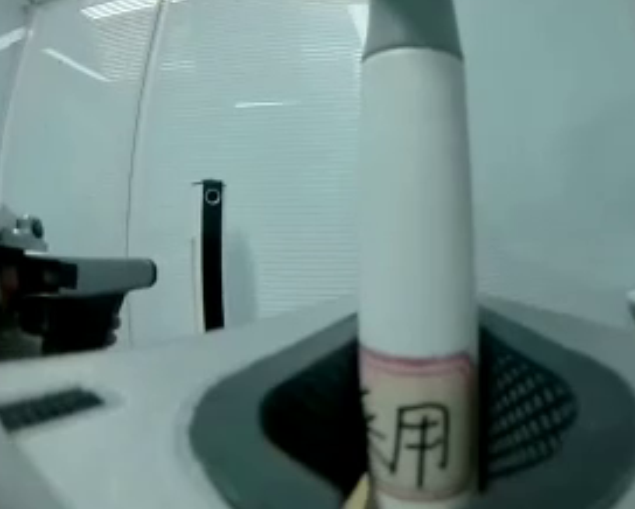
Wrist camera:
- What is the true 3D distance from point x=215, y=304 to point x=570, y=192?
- The estimated distance from point x=570, y=192 to point x=215, y=304 is 125.0 centimeters.
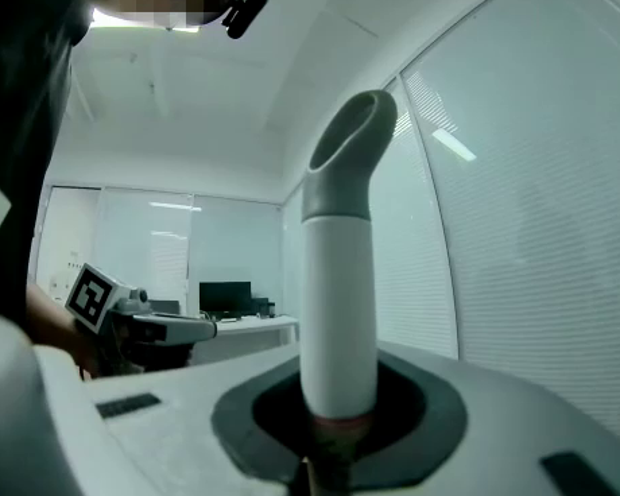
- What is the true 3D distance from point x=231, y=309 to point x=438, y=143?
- The estimated distance from point x=438, y=143 to point x=231, y=309 is 261.4 centimeters.
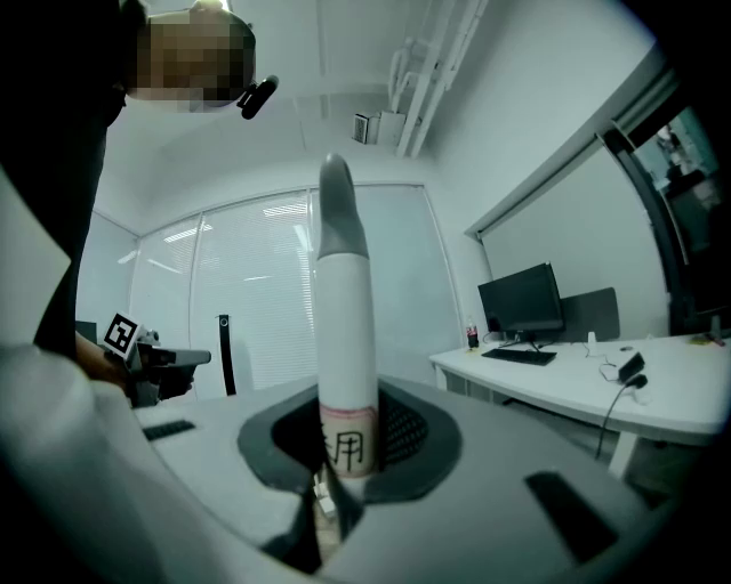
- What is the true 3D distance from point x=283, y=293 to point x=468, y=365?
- The estimated distance from point x=468, y=365 to point x=283, y=293 is 131.5 centimeters.
